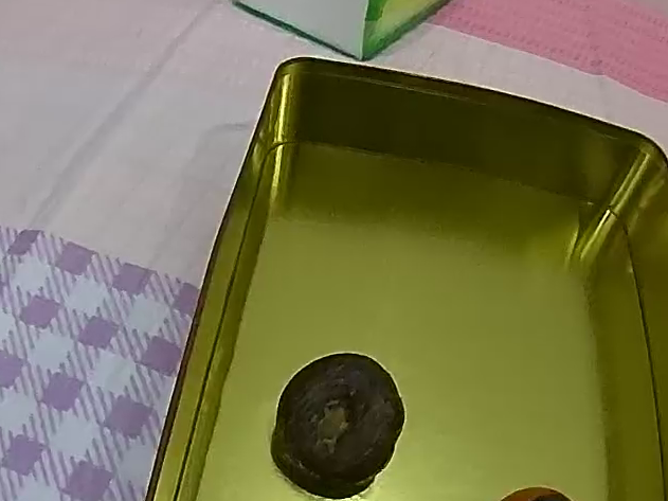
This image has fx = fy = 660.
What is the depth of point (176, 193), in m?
0.271
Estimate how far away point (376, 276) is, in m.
0.250
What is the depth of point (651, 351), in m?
0.236
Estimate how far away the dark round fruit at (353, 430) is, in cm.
20.0
